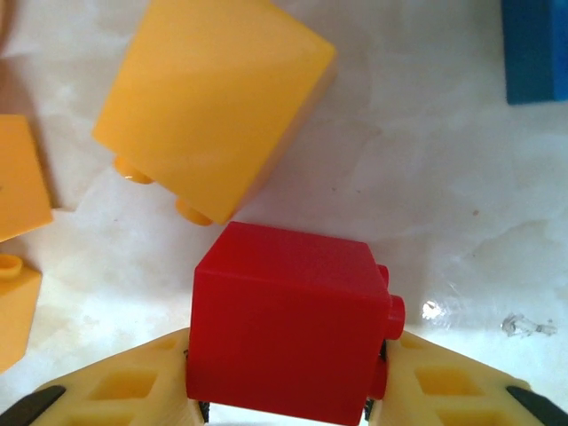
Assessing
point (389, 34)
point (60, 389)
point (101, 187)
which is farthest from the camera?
point (101, 187)

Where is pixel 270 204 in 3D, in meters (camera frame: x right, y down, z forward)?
(-0.004, -0.003, 0.099)

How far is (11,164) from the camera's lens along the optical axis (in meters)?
0.092

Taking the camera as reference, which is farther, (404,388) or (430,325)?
(430,325)

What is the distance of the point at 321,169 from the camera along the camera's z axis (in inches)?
3.69

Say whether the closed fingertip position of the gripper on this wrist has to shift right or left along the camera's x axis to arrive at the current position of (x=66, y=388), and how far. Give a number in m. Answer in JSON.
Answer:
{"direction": "left", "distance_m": 0.040}

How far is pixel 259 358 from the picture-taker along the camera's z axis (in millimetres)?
71

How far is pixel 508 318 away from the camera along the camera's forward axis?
0.097 metres

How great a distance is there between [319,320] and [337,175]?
1.63 inches

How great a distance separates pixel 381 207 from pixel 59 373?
130mm

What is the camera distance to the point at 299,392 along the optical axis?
72 mm

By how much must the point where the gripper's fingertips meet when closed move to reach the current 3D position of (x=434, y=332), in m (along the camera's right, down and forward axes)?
(0.043, -0.001, 0.009)

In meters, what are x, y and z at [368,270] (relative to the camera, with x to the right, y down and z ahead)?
(0.019, 0.012, 0.078)

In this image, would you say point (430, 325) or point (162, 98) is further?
point (430, 325)

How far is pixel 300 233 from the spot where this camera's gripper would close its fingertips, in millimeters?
31

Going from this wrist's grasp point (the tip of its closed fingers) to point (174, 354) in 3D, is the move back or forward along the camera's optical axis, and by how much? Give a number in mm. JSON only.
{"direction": "back", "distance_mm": 18}

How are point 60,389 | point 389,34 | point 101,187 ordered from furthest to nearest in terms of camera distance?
1. point 101,187
2. point 389,34
3. point 60,389

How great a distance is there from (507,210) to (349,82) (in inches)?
2.07

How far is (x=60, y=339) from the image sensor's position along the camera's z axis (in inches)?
4.87

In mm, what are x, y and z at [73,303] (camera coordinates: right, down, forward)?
(-72, 30, 118)

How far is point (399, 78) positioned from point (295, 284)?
5.7cm

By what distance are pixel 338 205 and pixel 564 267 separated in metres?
0.062

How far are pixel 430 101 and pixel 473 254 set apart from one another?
0.042m

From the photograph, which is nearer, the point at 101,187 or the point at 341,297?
the point at 341,297

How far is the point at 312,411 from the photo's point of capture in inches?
2.88

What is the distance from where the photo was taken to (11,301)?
0.107 metres

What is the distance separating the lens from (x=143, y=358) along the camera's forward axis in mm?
73
